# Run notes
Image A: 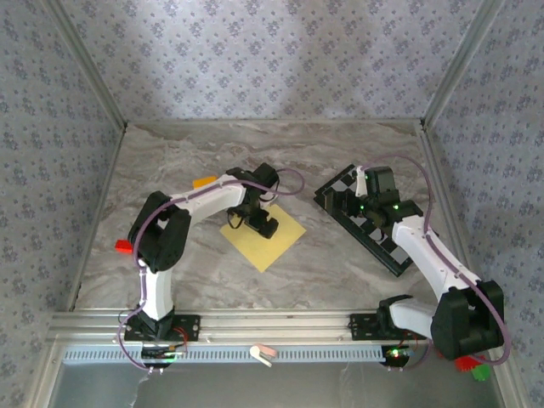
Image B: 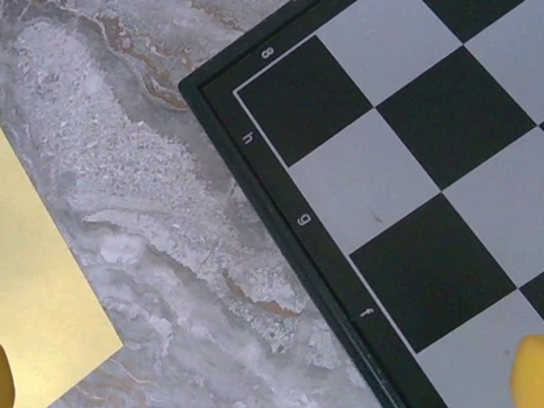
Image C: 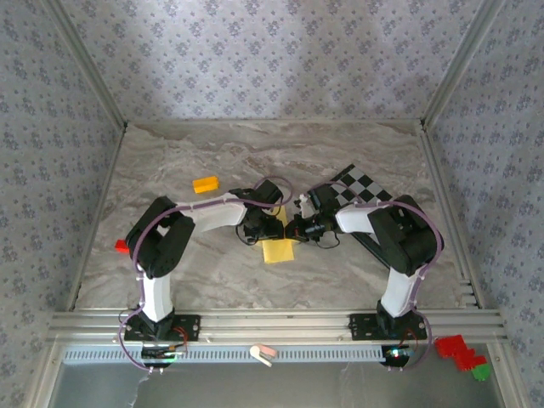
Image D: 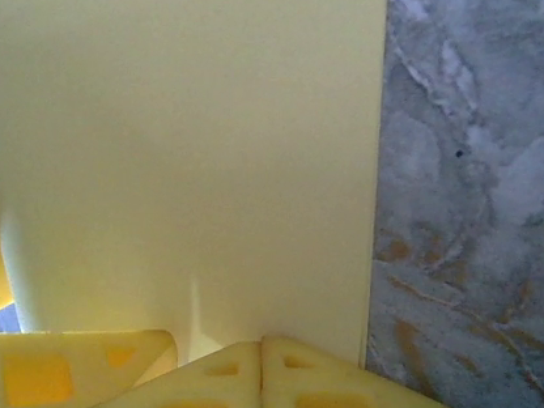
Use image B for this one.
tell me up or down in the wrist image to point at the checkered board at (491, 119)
Up
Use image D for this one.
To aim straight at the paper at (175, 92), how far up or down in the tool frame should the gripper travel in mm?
47 millimeters up
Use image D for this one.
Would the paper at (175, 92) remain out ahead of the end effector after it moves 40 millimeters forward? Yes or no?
No
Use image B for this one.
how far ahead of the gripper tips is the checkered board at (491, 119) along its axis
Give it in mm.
102 millimeters
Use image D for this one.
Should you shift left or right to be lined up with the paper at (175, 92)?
Left
